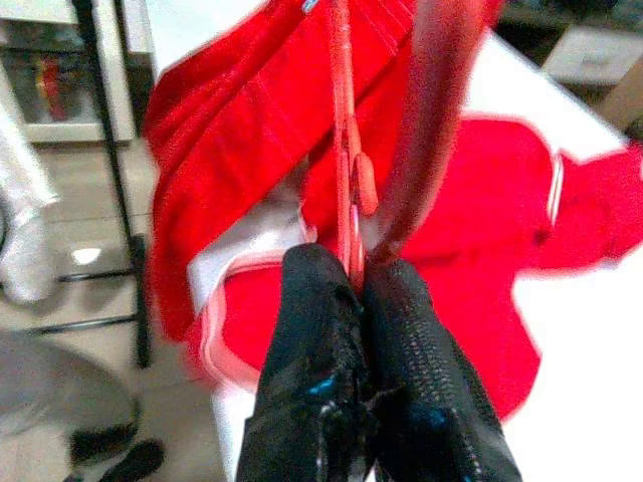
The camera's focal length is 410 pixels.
Question: Let me check the distance from the spot at [208, 188] to the spot at [109, 321]. Report lengths in millimeters. No need to be exact. Write numbers in words.
Answer: Seven hundred eighty-six millimetres

Question: Depth of the spot at [251, 317] from the viewer (millimeters)? No need to be exact. Write numbers in words.
Answer: Two hundred fifty millimetres

Question: How far back from the lens is the spot at [605, 149] (millimeters)? No need to be exact. Write numbers in words.
Answer: Five hundred ninety-nine millimetres

Question: I'd like the distance from the camera to the spot at [456, 298]. Report lengths in millimeters. No need to be exact. Write numbers in words.
Answer: Two hundred seventy-four millimetres

Question: What is the depth value of the spot at [540, 358] (millimeters)? No need to be exact. Write numbers in words.
Answer: Two hundred seventy-seven millimetres

Question: What is the true 3D distance from the spot at [203, 161] to the spot at [251, 317] (millimeters)? No need to be exact. Write numbers in words.
Answer: One hundred seven millimetres

